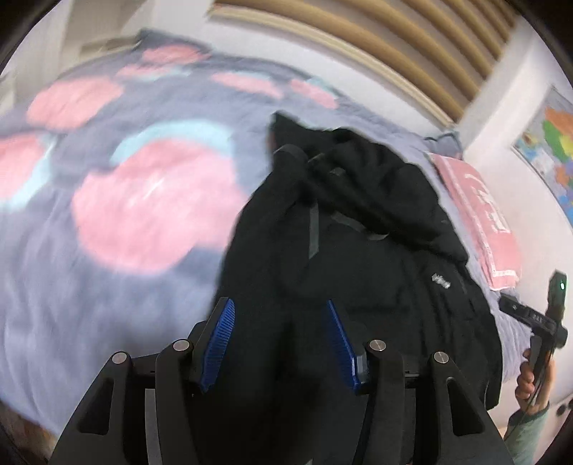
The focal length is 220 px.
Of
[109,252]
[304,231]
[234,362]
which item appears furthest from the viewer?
[304,231]

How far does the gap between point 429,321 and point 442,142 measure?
1.149 meters

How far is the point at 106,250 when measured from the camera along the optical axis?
0.148m

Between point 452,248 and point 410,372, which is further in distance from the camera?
point 452,248

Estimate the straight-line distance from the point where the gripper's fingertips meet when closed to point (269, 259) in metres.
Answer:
0.059

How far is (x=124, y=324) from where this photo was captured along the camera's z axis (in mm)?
122

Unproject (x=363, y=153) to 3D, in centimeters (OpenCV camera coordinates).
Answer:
(13.9, -15.6, 33.8)

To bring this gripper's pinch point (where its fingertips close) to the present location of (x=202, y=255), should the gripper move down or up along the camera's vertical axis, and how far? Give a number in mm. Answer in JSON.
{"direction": "up", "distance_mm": 25}

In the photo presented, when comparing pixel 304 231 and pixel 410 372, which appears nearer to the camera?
pixel 410 372

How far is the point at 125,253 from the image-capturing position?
155 mm

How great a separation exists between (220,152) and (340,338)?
296mm

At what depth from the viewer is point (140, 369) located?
0.197ft

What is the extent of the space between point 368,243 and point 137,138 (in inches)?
14.34

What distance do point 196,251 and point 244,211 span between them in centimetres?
5.9

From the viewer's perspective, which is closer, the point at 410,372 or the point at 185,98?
the point at 410,372

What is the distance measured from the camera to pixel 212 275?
0.577 ft

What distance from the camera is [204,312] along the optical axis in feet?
0.507

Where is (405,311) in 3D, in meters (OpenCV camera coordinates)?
(0.151, 0.082, 0.232)

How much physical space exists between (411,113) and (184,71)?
107.9cm

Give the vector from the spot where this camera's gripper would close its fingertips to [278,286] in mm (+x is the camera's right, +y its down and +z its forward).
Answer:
(-3, -2, 42)

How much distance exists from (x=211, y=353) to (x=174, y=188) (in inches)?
7.72

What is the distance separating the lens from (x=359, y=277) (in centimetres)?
23.0

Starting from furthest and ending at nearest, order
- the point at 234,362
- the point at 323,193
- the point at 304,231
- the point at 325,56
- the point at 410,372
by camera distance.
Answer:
1. the point at 325,56
2. the point at 323,193
3. the point at 304,231
4. the point at 234,362
5. the point at 410,372

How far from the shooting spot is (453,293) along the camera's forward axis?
0.280m

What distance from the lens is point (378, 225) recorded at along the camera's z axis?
295 mm

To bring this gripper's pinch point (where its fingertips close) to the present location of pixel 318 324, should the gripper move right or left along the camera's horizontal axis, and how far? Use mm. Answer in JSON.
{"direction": "right", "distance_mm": 29}

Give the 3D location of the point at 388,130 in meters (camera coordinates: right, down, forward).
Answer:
(0.492, -0.529, 0.839)
